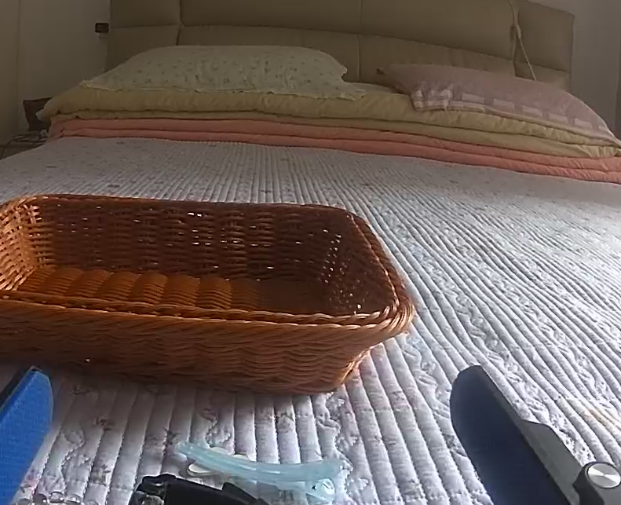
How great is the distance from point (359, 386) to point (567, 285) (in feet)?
1.015

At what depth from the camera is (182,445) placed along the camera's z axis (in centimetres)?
20.8

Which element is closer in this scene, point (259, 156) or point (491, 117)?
point (259, 156)

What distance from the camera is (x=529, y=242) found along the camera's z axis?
0.608 m

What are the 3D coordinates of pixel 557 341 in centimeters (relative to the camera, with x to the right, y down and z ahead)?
(20.0, 7.1, 34.9)

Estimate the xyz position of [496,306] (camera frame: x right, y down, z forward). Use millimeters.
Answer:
(163, 47, 401)

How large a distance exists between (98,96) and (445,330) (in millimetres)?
1125

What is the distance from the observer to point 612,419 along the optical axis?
10.04 inches

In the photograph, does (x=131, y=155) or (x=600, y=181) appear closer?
(x=131, y=155)

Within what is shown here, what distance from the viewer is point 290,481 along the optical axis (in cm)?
19.9

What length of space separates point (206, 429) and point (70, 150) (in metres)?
0.912

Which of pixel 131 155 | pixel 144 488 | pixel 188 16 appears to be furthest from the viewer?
pixel 188 16

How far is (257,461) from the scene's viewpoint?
0.213 m

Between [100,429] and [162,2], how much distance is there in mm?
1758

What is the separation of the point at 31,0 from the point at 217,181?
5.638 ft

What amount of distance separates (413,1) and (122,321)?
179.8 cm

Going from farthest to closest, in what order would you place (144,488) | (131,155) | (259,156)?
(259,156), (131,155), (144,488)

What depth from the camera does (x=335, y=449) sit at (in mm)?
229

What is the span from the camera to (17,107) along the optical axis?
1.833m

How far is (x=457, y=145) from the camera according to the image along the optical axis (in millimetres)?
1224

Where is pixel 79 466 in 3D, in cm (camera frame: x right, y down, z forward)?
(-10.4, 10.1, 19.1)

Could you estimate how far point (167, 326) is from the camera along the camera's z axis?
21.3 centimetres
